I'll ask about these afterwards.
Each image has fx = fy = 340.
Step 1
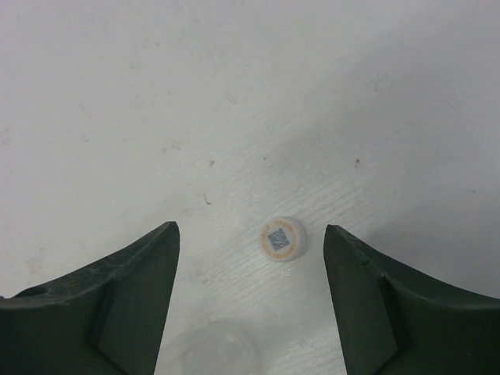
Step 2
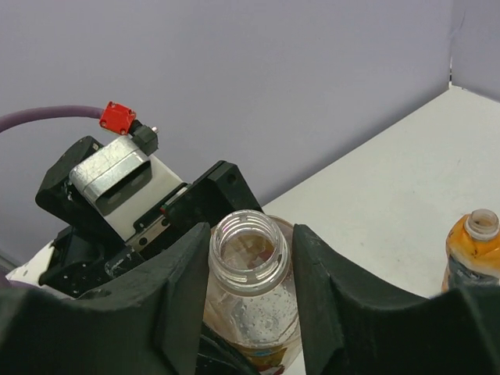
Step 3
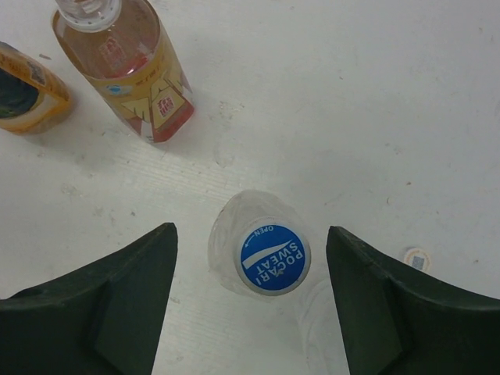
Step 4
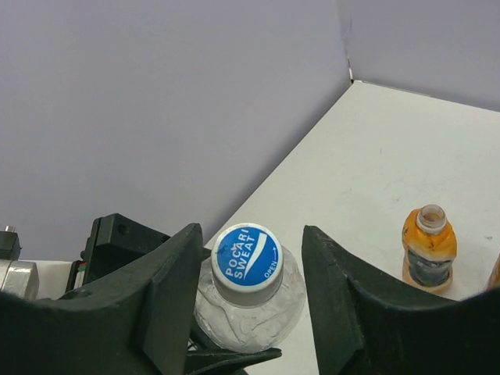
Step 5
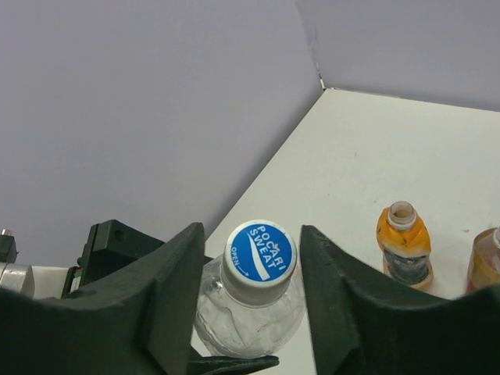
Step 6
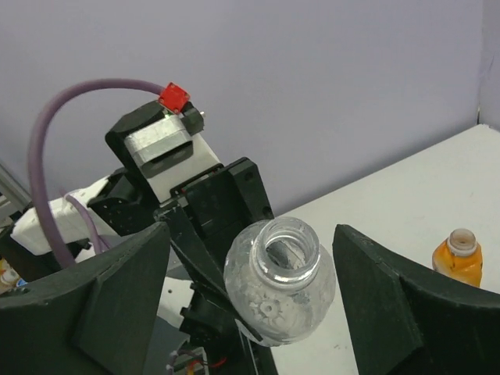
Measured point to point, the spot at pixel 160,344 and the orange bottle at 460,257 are 55.4 centimetres apart.
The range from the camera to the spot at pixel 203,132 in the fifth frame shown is 68.4 centimetres.
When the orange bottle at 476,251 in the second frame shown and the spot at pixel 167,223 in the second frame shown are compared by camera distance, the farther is the orange bottle at 476,251 in the second frame shown.
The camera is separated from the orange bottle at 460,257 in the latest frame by 40.3 centimetres.
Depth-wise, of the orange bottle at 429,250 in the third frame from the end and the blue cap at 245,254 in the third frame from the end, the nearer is the blue cap.
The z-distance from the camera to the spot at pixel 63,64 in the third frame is 34.6 centimetres.
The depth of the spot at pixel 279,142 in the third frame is 34.8 centimetres.
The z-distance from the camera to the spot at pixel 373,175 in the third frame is 34.9 centimetres.
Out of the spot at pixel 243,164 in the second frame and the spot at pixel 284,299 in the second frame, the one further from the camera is the spot at pixel 243,164 in the second frame.
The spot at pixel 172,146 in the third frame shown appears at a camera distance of 34.3 centimetres.
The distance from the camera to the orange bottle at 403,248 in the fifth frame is 39.6 centimetres.
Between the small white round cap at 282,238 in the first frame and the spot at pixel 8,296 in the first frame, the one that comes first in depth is the small white round cap at 282,238 in the first frame.
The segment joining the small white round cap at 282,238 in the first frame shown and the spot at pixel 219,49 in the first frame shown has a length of 15.7 centimetres.
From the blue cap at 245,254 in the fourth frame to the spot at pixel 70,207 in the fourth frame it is 48.9 centimetres.
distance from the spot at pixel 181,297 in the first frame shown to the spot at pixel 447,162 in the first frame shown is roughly 20.4 centimetres
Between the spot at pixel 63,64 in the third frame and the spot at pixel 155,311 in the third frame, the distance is 32.4 centimetres.
